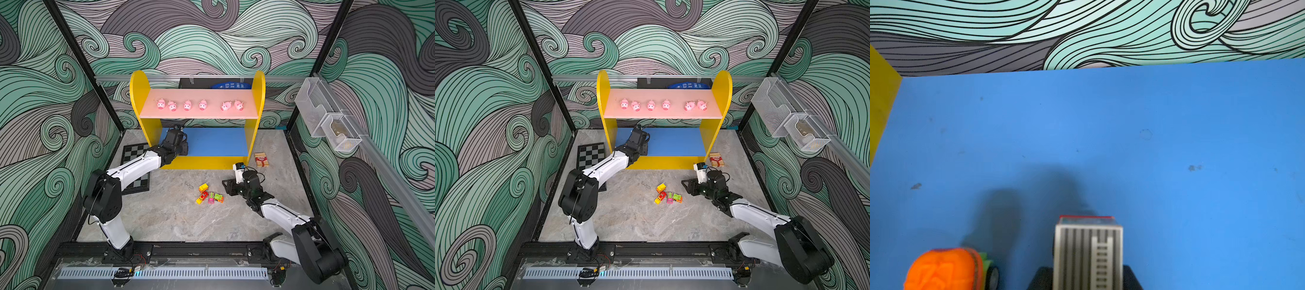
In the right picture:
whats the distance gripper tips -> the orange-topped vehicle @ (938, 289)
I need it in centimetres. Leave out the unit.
5.9
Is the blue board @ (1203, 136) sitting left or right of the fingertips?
right
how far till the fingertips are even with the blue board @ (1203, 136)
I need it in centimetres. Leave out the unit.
7.7
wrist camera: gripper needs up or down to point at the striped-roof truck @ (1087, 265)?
up
